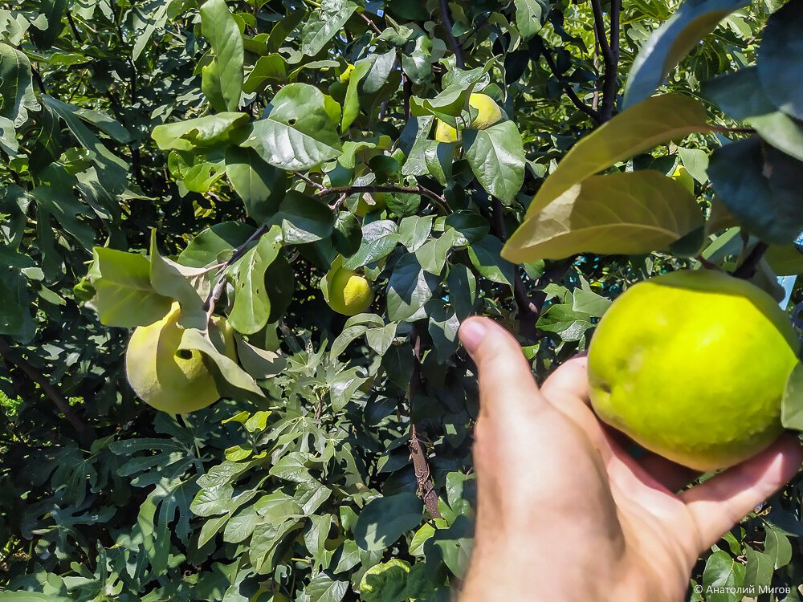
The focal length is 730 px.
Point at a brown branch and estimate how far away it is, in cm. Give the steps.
Position in the image: (415, 439)
Edge pixels: (413, 327), (433, 518)
Span in the image = sqrt((433 - 413)^2 + (518 - 327)^2) = 192 px
True span ≈ 19.0 cm
Depth = focal length * true span / span in the image = 730 * 19.0 / 192 = 72.2 cm
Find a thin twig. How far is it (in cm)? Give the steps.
Position in the image: (389, 189)
Edge pixels: (314, 193), (446, 200)
Span in the image = sqrt((446 - 314)^2 + (200 - 193)^2) = 132 px
True span ≈ 10.8 cm
Depth = focal length * true span / span in the image = 730 * 10.8 / 132 = 59.7 cm
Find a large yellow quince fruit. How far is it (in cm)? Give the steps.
Position in the image: (173, 365)
Edge pixels: (125, 364), (233, 358)
Span in the image = sqrt((233 - 125)^2 + (364 - 358)^2) = 108 px
True span ≈ 7.2 cm
Depth = focal length * true span / span in the image = 730 * 7.2 / 108 = 48.7 cm
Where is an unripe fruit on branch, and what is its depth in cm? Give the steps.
Position in the image: (478, 122)
Edge pixels: (435, 138), (497, 104)
Span in the image = sqrt((497 - 435)^2 + (138 - 104)^2) = 71 px
True span ≈ 6.0 cm
Depth = focal length * true span / span in the image = 730 * 6.0 / 71 = 61.7 cm
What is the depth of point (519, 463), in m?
0.482
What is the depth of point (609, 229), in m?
0.432
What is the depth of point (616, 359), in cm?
44.8
